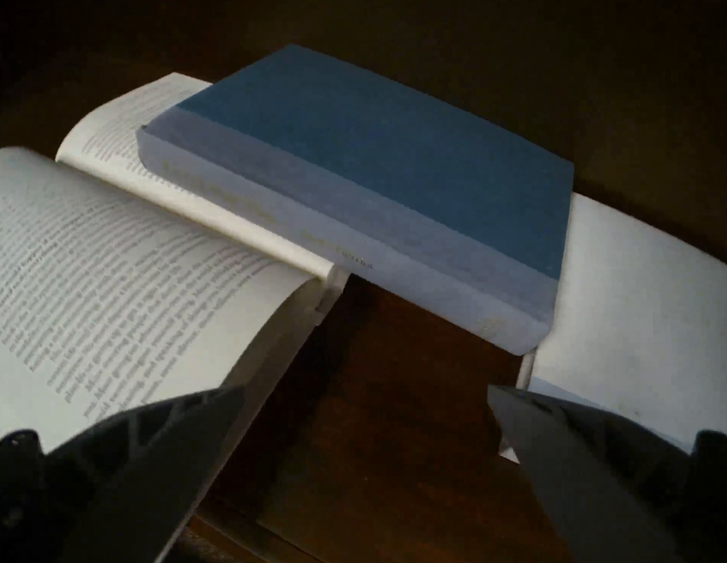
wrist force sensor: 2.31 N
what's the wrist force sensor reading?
the wrist force sensor reads 2.31 N.
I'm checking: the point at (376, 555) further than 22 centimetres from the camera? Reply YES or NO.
NO
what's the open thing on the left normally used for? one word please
reading
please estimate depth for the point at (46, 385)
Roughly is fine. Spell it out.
thirteen centimetres
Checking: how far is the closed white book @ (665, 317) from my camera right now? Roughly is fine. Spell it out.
twenty centimetres
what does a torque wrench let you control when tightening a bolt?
how much torque is applied
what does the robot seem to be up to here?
handling or stacking books
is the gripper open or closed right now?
the gripper is open.
